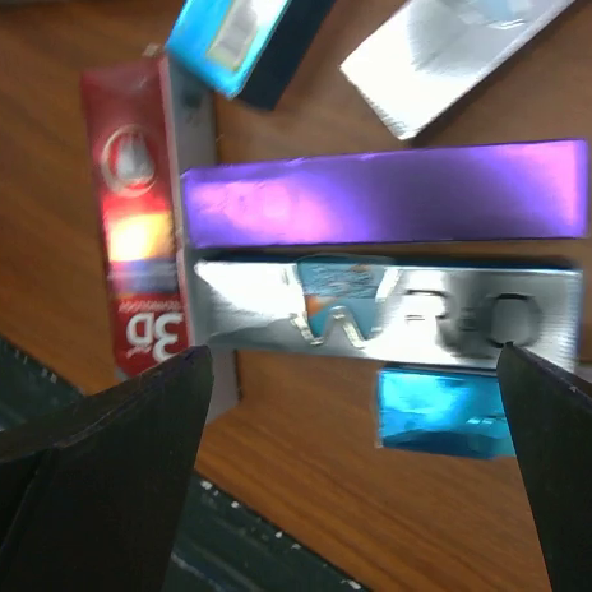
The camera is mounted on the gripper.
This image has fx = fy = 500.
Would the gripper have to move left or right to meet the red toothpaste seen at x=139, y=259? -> left
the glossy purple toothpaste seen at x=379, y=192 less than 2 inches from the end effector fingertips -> no
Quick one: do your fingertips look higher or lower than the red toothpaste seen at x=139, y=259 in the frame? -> lower
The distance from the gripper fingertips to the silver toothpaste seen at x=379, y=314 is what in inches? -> 3.6 inches
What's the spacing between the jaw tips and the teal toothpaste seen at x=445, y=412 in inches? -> 3.9 inches
